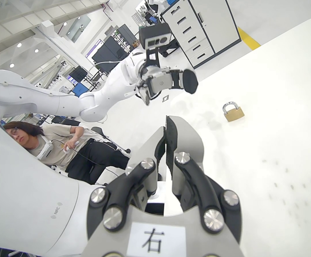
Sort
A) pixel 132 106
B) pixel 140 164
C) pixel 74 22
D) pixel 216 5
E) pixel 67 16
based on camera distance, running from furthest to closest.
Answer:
pixel 74 22 > pixel 67 16 > pixel 132 106 > pixel 216 5 > pixel 140 164

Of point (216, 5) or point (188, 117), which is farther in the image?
point (216, 5)

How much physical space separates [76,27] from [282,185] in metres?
7.254

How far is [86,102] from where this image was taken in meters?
0.578

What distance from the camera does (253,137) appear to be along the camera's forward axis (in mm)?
307

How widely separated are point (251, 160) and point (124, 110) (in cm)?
291.0

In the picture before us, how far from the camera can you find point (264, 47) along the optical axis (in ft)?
1.454

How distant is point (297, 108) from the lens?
0.273 meters

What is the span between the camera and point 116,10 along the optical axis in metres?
5.294

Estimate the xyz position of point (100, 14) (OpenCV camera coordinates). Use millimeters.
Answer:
(-2197, -4561, 5254)

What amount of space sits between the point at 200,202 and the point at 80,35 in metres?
7.193

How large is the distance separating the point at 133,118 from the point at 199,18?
5.662 feet

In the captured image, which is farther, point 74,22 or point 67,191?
point 74,22

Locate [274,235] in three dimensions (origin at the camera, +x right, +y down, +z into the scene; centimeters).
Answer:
(18.6, 16.8, 19.7)

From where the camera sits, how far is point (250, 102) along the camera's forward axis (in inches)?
14.26

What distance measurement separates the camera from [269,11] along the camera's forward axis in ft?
6.069

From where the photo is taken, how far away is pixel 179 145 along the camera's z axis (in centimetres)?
9.7
